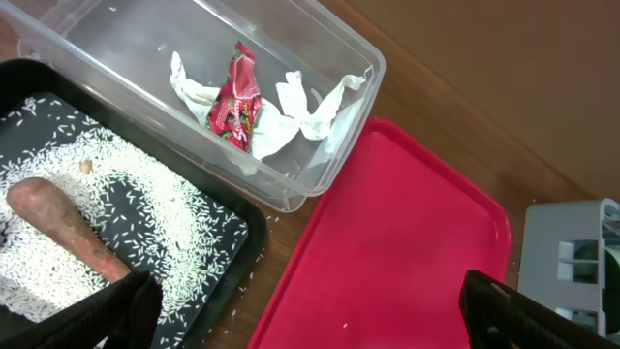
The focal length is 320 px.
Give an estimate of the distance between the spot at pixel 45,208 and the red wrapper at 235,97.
19.9 centimetres.

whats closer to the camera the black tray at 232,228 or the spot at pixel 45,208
The spot at pixel 45,208.

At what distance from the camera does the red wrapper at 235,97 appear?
34.5 centimetres.

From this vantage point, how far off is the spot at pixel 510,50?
43.8 centimetres.

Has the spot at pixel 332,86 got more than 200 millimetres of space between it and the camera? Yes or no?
Yes.

